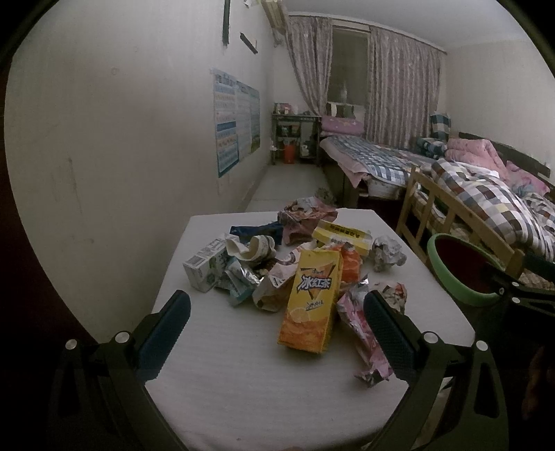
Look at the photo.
Looking through the camera, the crushed paper cup @ (252, 245) is about 32.9 centimetres away.
Comparing the orange pouch @ (350, 265) with the crumpled pinkish bag @ (305, 217), the object at greater depth is the crumpled pinkish bag.
The vector from the crumpled pink foil wrapper @ (361, 333) to the orange pouch @ (350, 265) has a length of 12.9 centimetres.
Comparing the grey paper ball @ (387, 253) and the crumpled pink foil wrapper @ (361, 333), the more distant object is the grey paper ball.
